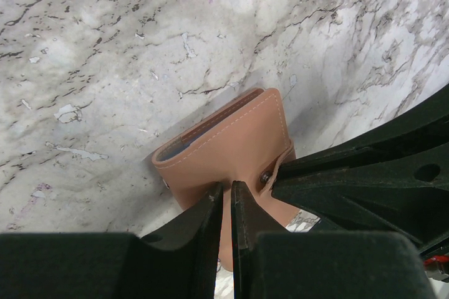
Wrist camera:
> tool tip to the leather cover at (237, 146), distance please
Approximately 0.023 metres
